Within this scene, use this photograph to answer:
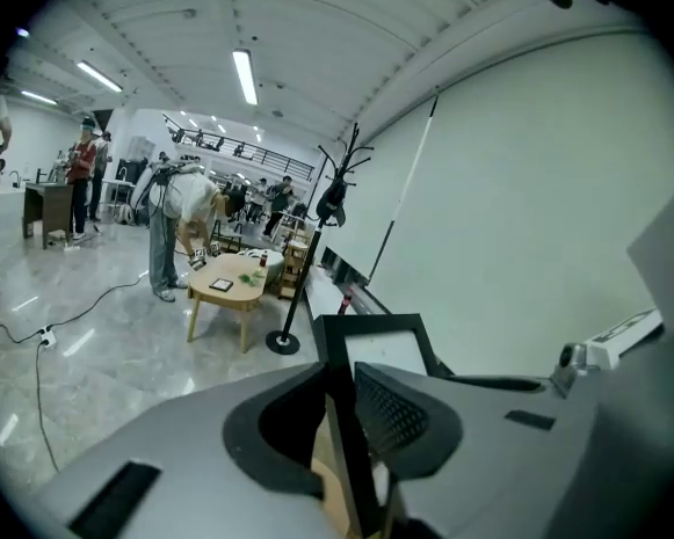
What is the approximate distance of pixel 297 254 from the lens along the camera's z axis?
2.70m

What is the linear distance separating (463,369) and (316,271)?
7.153 feet

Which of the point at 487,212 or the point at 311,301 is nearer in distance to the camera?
the point at 487,212

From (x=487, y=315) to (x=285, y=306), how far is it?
1922 mm

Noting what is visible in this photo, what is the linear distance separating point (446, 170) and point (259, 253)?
7.535 feet

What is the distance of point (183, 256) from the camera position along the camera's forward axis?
83.22 inches

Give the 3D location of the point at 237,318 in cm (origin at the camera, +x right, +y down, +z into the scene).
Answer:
(-91.9, 44.0, 145.2)

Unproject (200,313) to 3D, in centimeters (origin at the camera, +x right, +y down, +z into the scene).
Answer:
(-119.7, 37.2, 128.1)

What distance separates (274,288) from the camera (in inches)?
93.40

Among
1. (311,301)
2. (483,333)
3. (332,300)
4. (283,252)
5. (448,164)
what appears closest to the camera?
(483,333)

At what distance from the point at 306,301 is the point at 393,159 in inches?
77.91

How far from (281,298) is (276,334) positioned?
2.522ft

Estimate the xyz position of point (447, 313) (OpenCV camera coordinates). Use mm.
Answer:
(493, 194, 689)

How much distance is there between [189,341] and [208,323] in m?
0.26

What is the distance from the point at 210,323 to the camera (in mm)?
1227

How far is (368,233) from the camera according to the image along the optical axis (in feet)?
5.23

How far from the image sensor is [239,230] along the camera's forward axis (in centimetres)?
286.3

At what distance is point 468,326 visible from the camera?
1.907 feet

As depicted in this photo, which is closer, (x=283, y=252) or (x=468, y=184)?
(x=468, y=184)

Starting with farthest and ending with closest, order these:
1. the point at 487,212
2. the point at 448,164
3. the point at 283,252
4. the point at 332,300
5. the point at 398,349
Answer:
1. the point at 283,252
2. the point at 332,300
3. the point at 448,164
4. the point at 487,212
5. the point at 398,349

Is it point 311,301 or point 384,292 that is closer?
point 384,292

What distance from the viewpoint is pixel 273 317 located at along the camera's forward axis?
1.72 meters

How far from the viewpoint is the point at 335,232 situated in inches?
99.30
